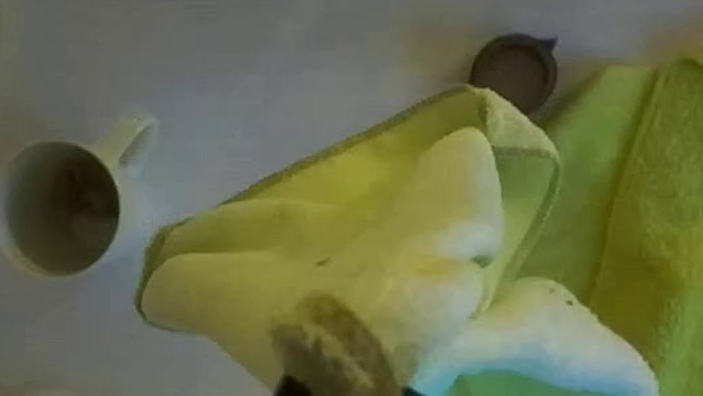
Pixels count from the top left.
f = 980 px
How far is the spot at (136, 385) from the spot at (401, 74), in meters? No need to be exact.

0.27

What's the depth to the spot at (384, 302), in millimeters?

158

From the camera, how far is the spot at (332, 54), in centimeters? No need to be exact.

64

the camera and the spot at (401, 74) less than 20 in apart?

No.

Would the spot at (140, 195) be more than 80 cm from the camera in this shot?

No.

